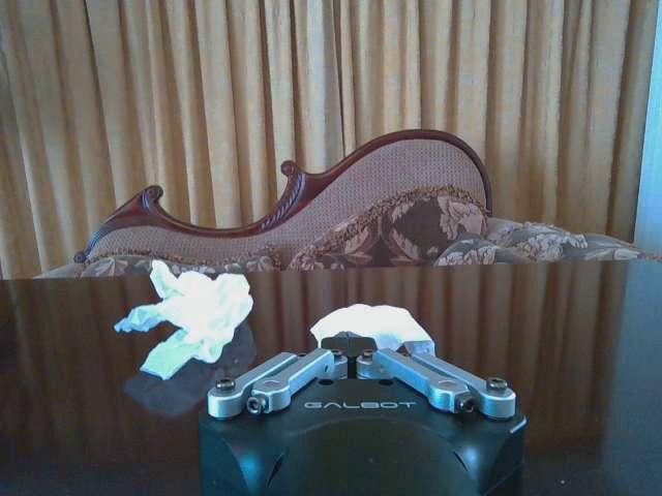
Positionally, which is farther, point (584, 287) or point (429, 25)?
point (429, 25)

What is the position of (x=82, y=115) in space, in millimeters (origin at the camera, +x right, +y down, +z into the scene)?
(-1258, -694, 2052)

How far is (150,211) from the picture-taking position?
5.331 ft

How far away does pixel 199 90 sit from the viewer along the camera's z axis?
204.5 cm

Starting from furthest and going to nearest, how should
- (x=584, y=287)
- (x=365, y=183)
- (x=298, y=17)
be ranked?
(x=298, y=17) > (x=365, y=183) > (x=584, y=287)

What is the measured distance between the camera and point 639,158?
210.2 cm

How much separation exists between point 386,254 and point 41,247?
6.216 ft

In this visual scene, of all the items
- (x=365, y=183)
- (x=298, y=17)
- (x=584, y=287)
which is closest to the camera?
(x=584, y=287)

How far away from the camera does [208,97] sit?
2.045 metres

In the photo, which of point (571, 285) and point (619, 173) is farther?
point (619, 173)

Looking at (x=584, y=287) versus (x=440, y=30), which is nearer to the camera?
(x=584, y=287)

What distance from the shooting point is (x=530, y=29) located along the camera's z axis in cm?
202.8

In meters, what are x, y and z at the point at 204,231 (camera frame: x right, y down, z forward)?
(-0.502, -0.074, 1.649)

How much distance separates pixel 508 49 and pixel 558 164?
2.115 feet

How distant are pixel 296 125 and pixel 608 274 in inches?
71.13

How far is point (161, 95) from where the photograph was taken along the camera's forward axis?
2040 mm

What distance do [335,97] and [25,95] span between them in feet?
5.158

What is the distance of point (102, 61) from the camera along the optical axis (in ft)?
6.586

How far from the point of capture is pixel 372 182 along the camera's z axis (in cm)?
156.5

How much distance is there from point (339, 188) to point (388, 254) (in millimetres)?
389

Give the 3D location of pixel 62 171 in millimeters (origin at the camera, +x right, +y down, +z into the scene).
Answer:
(-1394, -417, 2104)

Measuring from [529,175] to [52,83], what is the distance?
2.514 meters

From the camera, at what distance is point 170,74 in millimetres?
2030
